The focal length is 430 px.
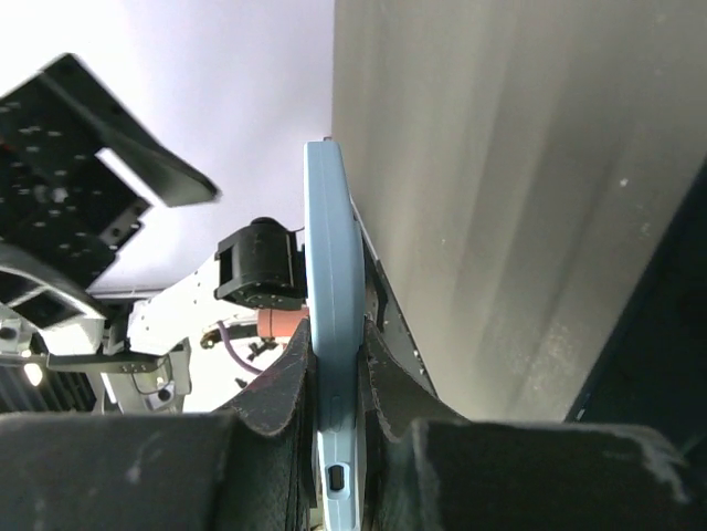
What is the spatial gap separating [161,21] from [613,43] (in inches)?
24.63

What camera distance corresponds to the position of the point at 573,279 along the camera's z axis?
0.154m

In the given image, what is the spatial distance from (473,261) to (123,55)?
60.6cm

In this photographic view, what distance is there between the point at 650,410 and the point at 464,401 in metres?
0.147

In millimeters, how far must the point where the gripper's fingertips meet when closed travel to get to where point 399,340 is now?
234

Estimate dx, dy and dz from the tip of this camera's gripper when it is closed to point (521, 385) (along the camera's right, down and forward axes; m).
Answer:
(0.079, 0.032, 0.044)

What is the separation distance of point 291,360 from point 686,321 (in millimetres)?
94

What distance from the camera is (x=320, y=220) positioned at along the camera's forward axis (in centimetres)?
10.9

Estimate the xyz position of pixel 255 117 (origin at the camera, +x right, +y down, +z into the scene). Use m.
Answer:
(-0.154, -0.238, 0.681)

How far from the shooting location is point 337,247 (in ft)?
0.341

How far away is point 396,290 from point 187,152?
0.481 m

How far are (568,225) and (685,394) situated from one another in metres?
0.069

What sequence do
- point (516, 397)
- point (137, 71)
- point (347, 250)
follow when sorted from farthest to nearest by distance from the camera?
point (137, 71) → point (516, 397) → point (347, 250)

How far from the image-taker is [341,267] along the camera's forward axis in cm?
10.3

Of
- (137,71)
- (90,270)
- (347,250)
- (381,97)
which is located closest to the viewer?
(347,250)

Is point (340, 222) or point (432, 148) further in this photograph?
point (432, 148)

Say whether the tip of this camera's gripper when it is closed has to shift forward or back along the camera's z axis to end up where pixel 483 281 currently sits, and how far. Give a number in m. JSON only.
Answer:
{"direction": "forward", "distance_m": 0.073}

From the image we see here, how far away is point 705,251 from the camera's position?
95mm

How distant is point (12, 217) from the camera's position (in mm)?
243

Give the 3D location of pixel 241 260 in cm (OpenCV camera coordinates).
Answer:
(-11.4, -0.9, 44.0)

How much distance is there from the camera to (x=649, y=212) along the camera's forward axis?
0.396 feet

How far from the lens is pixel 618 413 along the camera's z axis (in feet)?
0.408

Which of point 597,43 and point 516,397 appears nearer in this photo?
point 597,43

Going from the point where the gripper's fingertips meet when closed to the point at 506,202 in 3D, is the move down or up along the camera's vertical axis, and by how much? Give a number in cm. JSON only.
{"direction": "up", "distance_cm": 5.0}

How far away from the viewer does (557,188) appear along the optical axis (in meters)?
0.159

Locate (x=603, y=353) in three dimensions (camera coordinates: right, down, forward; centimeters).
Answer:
(8.2, 2.8, 14.1)

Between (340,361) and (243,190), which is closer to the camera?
(340,361)
